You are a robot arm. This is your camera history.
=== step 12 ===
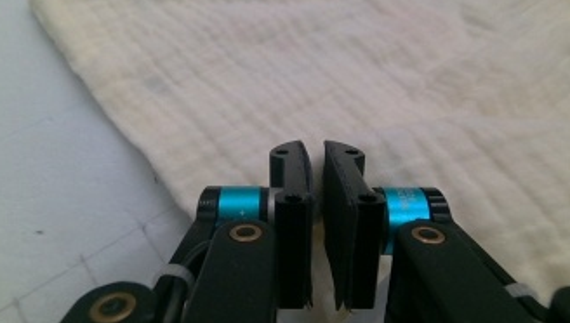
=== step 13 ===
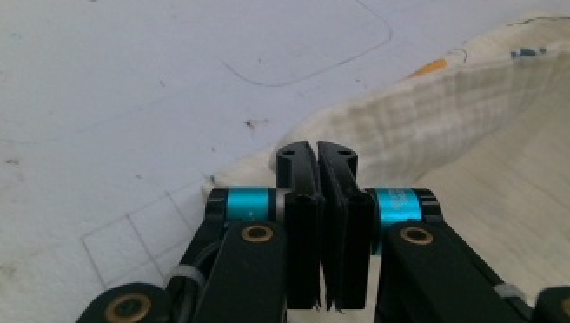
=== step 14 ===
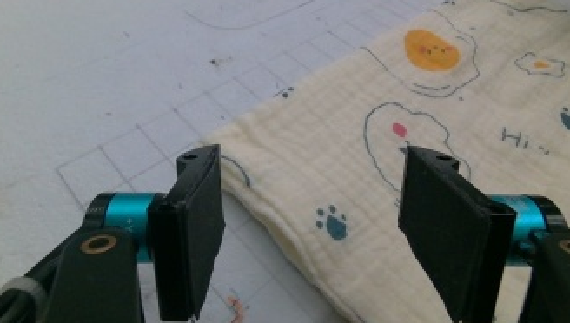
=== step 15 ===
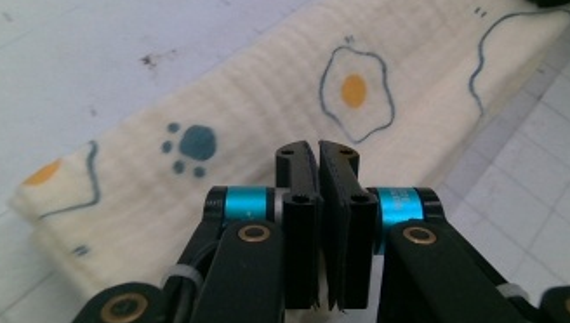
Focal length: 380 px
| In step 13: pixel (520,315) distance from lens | 2.4 inches |
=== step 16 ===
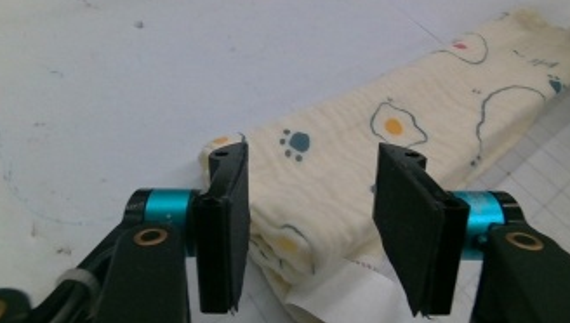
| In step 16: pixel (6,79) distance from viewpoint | 7.2 inches |
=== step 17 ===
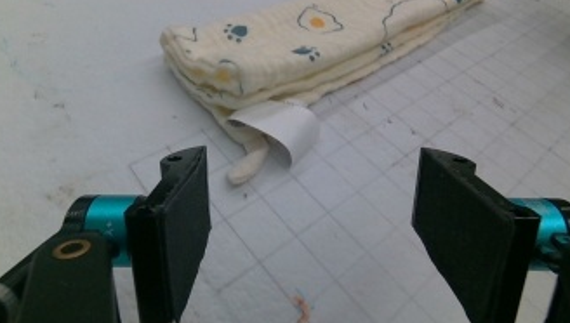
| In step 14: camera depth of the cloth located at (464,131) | 8.0 inches |
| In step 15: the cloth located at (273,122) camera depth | 4.0 inches |
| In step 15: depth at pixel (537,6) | 6.3 inches |
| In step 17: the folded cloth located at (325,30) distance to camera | 9.3 inches |
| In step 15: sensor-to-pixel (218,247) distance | 2.6 inches |
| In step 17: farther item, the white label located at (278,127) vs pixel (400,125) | pixel (400,125) |
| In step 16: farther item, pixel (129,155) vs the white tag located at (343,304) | pixel (129,155) |
